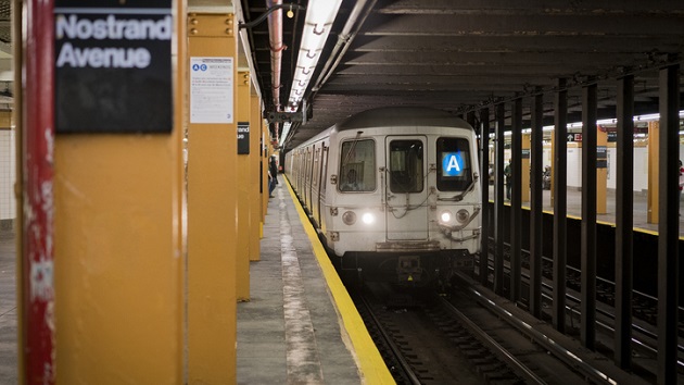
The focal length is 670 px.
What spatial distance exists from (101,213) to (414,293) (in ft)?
31.2

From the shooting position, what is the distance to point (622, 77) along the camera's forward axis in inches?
307

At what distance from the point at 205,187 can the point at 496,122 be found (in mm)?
7883

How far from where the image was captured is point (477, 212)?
9.99 m

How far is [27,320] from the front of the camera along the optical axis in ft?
7.02

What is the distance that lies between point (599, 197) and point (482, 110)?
8.34m

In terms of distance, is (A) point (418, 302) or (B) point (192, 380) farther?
(A) point (418, 302)

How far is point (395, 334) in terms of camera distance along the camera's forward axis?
9.29 meters

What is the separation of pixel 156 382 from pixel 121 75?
115 centimetres

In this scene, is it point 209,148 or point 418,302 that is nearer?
point 209,148

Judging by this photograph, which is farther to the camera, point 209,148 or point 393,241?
point 393,241

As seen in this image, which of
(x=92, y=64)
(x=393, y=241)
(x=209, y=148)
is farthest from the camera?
(x=393, y=241)

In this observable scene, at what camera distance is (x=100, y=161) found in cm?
243

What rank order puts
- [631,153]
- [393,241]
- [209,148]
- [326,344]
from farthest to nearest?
1. [393,241]
2. [631,153]
3. [326,344]
4. [209,148]

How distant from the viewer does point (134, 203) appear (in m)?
2.46

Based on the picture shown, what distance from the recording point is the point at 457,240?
32.2 feet

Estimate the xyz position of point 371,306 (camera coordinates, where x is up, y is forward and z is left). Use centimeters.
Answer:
(-181, 1070, -48)

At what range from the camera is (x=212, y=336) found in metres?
4.70

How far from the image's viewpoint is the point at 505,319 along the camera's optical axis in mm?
9906

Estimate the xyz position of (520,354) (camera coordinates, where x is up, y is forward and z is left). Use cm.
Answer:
(-203, 843, -224)

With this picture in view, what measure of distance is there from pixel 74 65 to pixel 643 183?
30.0 metres

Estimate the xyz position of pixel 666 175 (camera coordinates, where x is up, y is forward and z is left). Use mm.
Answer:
(173, 6875, -3322)

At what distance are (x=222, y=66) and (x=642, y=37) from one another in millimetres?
4403
